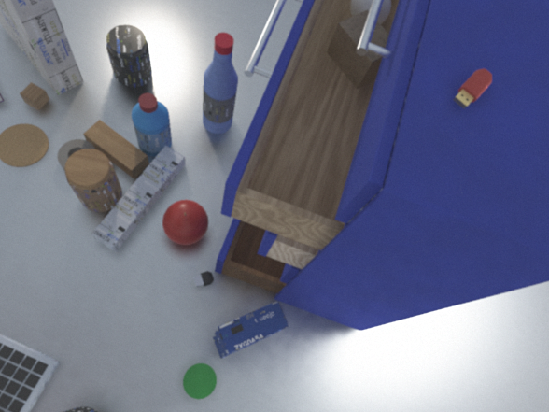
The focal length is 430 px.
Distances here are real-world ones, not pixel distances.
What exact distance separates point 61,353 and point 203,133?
18.07 inches

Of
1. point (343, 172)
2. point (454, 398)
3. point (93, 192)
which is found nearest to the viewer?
point (343, 172)

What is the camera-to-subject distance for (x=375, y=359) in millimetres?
757

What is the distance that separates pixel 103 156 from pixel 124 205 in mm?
97

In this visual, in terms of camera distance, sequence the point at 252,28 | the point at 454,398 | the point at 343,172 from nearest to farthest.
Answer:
1. the point at 343,172
2. the point at 454,398
3. the point at 252,28

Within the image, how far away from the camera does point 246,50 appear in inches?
37.51

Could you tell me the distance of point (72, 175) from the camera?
669mm

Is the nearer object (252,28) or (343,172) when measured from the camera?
(343,172)

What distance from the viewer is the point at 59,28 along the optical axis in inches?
28.29

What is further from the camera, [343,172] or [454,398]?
[454,398]

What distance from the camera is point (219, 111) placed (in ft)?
2.600

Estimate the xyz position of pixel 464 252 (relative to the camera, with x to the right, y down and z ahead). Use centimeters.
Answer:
(16.0, 3.9, 36.2)

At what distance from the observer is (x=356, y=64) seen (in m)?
0.563

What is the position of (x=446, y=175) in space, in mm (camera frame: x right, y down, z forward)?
(133, -24, 330)

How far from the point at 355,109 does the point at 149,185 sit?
392mm

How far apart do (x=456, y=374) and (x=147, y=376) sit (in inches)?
21.02

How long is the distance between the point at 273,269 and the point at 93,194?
12.83 inches

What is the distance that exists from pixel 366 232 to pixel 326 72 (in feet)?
0.944

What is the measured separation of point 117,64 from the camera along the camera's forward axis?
808 mm

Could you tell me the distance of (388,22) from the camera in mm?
643

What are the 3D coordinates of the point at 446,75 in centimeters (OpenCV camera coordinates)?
(14.8, -11.2, 36.8)

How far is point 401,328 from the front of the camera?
785 millimetres
